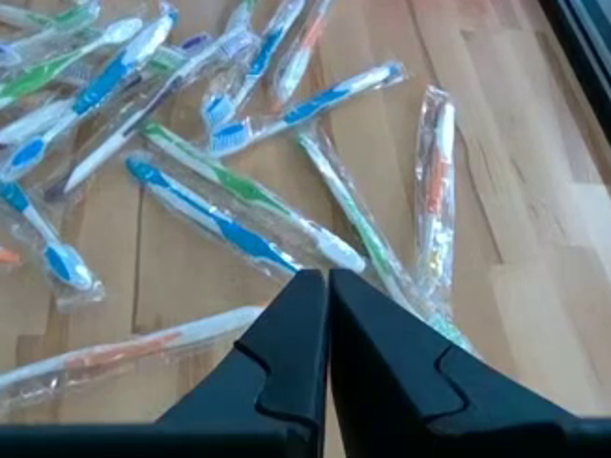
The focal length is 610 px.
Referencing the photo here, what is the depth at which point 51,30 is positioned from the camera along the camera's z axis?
1.344 ft

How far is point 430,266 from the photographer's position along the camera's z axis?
377 millimetres

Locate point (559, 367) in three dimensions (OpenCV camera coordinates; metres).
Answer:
(0.149, 0.081, 0.367)

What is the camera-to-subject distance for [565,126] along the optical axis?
0.485 m

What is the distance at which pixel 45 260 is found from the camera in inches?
12.88

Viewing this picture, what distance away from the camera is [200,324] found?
0.325 m

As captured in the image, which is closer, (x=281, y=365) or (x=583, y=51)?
(x=281, y=365)

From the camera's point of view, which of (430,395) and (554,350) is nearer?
(430,395)

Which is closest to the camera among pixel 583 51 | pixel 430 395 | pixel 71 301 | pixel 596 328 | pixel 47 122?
pixel 430 395

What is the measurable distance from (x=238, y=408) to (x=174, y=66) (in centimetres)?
38.3

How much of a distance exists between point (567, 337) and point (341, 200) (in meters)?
0.161

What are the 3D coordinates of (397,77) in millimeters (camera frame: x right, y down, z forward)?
(71, -119, 473)

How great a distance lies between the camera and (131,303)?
330 mm

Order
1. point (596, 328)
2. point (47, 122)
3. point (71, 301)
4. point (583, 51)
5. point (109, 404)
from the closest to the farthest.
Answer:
point (109, 404) → point (71, 301) → point (47, 122) → point (596, 328) → point (583, 51)

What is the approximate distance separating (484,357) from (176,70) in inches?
10.65

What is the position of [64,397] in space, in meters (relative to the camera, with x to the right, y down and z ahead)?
(-0.118, 0.082, 0.296)

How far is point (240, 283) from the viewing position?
35.0 centimetres

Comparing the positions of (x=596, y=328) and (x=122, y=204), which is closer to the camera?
(x=122, y=204)

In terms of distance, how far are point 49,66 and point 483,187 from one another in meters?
0.302

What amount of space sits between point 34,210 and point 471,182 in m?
0.287

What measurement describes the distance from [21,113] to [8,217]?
0.072 m

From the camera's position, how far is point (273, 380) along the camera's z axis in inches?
2.65

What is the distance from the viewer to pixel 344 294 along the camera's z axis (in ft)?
0.310
